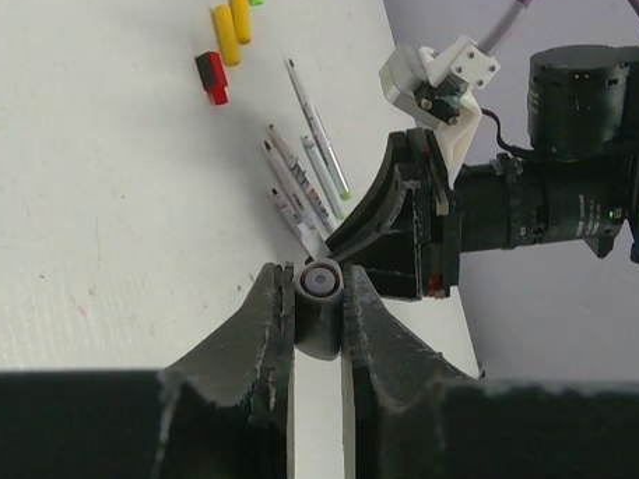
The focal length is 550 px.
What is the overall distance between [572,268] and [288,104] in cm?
51.6

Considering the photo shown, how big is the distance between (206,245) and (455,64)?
17.3cm

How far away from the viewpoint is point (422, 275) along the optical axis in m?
0.354

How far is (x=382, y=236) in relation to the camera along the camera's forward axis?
0.350 metres

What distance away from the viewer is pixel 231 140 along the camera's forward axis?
14.64 inches

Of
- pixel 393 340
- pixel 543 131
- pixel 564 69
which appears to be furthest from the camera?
pixel 543 131

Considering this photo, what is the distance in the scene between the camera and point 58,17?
26.4cm

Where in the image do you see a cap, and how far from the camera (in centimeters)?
[319, 317], 12.7 centimeters

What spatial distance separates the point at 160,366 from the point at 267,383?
0.209 m

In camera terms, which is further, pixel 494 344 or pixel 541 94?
pixel 494 344

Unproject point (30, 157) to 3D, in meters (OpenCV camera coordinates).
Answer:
(-0.126, -0.036, 0.236)

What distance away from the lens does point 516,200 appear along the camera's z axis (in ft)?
1.090

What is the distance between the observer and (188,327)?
30.0 cm

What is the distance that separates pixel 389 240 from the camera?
0.352 metres

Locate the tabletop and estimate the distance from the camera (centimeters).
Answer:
(44,150), 24.3 centimeters

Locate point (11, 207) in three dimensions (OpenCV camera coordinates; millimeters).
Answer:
(-127, -13, 225)

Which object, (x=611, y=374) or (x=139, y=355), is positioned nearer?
(x=139, y=355)

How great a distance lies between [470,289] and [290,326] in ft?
2.484

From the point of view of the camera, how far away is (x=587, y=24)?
28.23 inches
